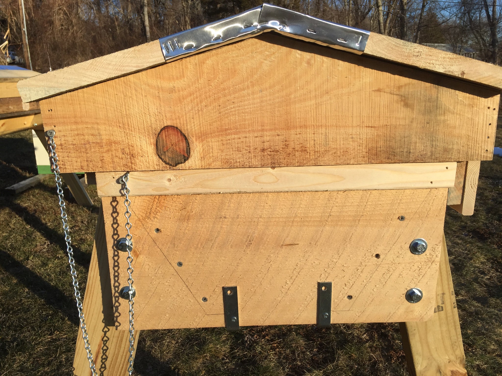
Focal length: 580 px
Input: 200cm — is the bottom board near (275,255) closer than that to the camera? True or false?
Output: True
Input: What's the camera's distance to the light colored wood trim board near (283,179)? In cm, please.
Output: 84.6cm
Input: Pixel (186,85) — depth? In cm, please.
Output: 79.8cm
Input: Roughly how far is pixel (186,85) from pixel (191,257) in the actual scene? In cm, please.
Output: 25.8cm
Input: Guess how far pixel (349,142) is from the lens. In cm, please.
Output: 82.8cm
Input: Checking: how far is pixel (191,257) from my camera right now? In cm, please.
Output: 87.6cm
